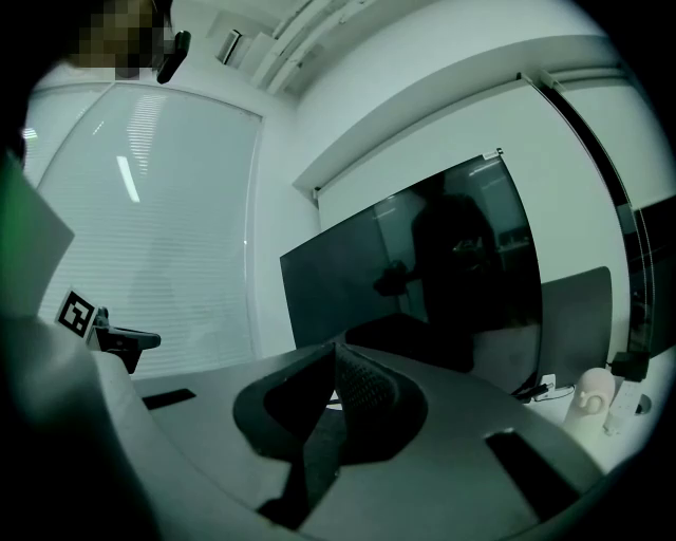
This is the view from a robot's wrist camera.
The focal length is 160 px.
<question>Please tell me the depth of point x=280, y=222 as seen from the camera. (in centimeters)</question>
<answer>79.7 centimeters</answer>
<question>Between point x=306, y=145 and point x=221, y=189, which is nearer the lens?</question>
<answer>point x=221, y=189</answer>
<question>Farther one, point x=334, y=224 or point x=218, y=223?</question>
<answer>point x=334, y=224</answer>
